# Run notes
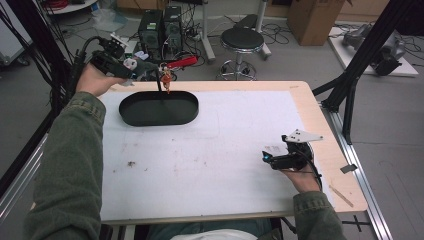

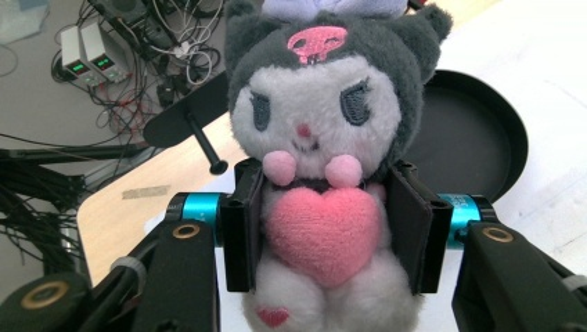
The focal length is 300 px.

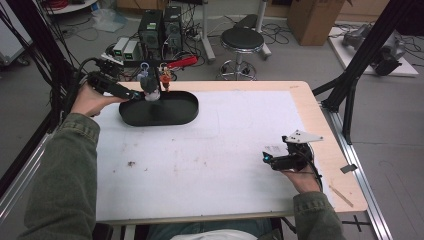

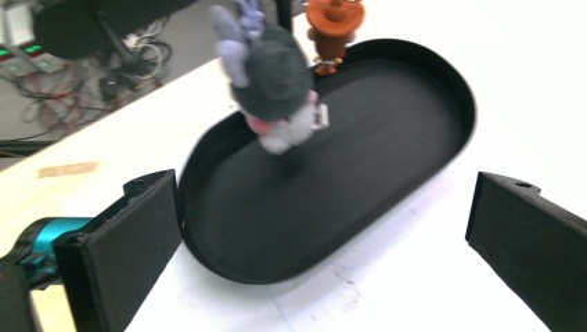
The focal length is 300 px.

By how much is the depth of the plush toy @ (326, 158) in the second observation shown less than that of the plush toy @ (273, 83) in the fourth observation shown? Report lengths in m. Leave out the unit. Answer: 0.096
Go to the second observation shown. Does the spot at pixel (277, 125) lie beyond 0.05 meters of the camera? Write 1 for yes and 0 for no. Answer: 1
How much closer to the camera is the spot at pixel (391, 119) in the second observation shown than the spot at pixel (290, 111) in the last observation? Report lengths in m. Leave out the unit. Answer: 0.123
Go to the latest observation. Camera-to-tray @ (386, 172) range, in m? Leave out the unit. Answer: 0.284
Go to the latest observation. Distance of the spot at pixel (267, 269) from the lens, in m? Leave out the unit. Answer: 0.256
